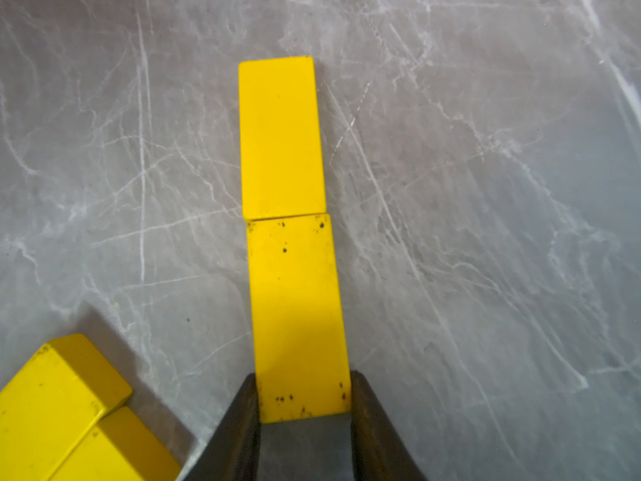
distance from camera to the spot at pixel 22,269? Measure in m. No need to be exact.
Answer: 0.10 m
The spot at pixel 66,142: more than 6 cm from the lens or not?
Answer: yes
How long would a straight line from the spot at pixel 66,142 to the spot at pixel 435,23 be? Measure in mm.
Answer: 179 mm
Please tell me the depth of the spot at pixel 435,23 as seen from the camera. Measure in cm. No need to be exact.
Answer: 13 cm
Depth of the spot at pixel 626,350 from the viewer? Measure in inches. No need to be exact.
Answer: 4 in
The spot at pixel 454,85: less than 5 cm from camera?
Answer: no
